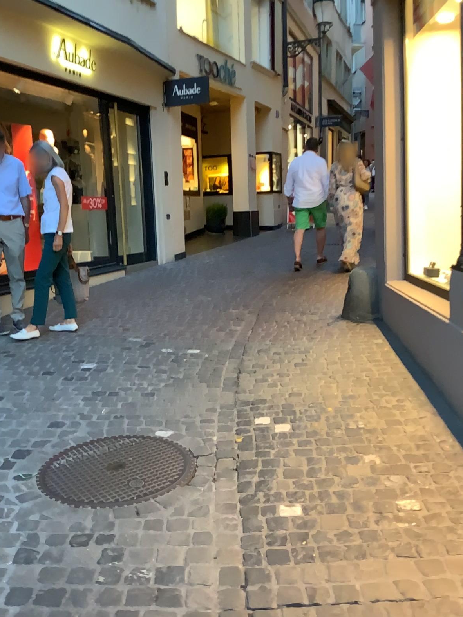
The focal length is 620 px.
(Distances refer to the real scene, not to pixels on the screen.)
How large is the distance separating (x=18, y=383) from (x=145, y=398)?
2.87ft

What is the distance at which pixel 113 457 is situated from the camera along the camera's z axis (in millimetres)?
3071

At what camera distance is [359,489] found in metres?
2.67

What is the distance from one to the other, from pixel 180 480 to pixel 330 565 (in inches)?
34.7

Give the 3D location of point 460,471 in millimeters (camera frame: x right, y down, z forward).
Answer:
(1000, 715, 2772)

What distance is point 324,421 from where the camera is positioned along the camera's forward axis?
3400mm

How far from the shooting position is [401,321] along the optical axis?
4.54m

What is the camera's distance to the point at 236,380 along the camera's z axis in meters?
4.14

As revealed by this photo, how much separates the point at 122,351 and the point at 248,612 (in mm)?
2986

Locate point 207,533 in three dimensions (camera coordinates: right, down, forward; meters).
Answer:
(-0.09, 0.86, 2.41)

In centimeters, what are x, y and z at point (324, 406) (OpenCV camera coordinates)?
(53, 57, 361)

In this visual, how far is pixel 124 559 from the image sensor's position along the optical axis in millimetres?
2249

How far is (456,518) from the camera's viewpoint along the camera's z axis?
240 centimetres

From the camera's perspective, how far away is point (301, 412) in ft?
11.6

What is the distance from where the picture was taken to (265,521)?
2.48 metres
